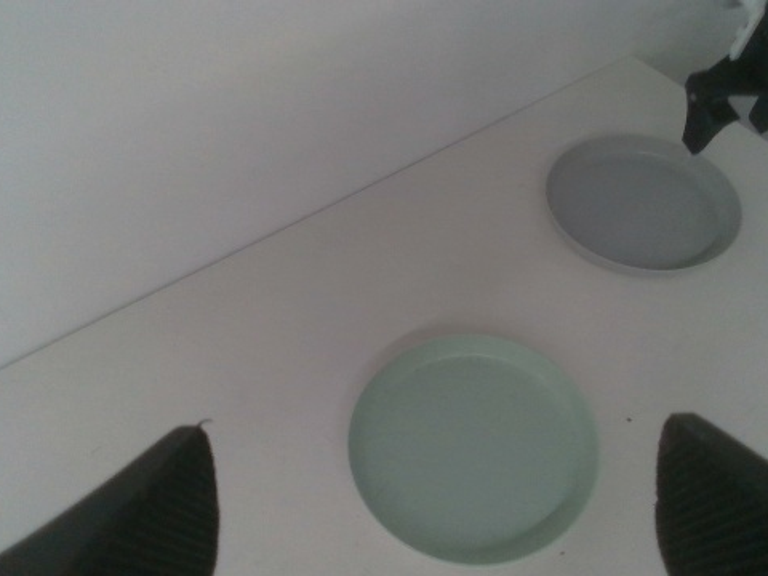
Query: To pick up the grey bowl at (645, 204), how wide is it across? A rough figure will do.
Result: The grey bowl at (645, 204): about 19cm.
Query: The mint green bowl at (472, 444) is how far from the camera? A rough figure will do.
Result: Looks like 57cm.
